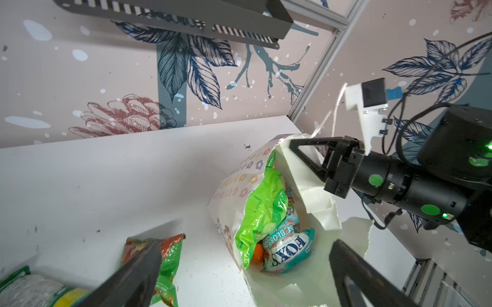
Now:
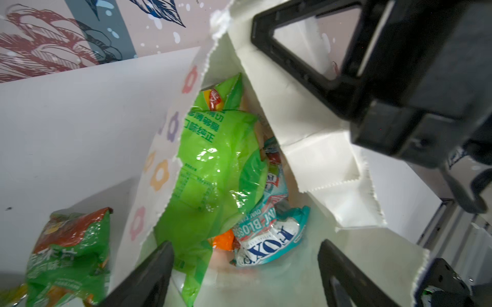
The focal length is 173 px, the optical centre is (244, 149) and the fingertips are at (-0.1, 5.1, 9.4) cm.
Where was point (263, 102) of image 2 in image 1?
[292, 170]
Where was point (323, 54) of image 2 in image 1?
[316, 158]
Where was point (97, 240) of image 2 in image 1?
[174, 257]
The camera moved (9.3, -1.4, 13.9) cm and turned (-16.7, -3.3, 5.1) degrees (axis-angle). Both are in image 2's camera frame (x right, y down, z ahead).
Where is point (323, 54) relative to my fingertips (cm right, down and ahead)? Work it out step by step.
Match in image 1: (316, 158)
Lens distortion: small, but non-square pixels can throw off triangulation
Estimated depth ≈ 10.6 cm
Right of the camera ≈ 4.8 cm
Down from the camera ≈ -5.5 cm
From the fingertips = (right, down, depth) - fingertips = (4.8, -5.5, 10.6) - (-0.1, 5.1, 9.4) = (4.9, -10.6, 1.2) cm
Would the fingertips close on that exact spot? no
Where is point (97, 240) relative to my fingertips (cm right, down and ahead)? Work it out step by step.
Match in image 1: (174, 257)
Lens distortion: small
With the camera's turn undone = (174, 257) rotated by (16.7, 3.3, -5.1) degrees = (200, 199)
Parallax in x = 200 - 97 = 103 px
Pixels from centre = 200 - 244 = -44 px
Depth = (focal length · move right - pixels from centre · move ahead) / parallax = (173 · 9.3 - (-44) · 13.9) / 103 = (1608.9 - (-611.6)) / 103 = 2220.5 / 103 = 21.6 cm
Right of the camera ≈ -18.5 cm
Down from the camera ≈ 10.6 cm
From the fingertips = (right, down, depth) - fingertips = (-18.5, 10.6, 21.6) - (-0.1, 5.1, 9.4) = (-18.4, 5.5, 12.2) cm
Would the fingertips close on that exact spot? no
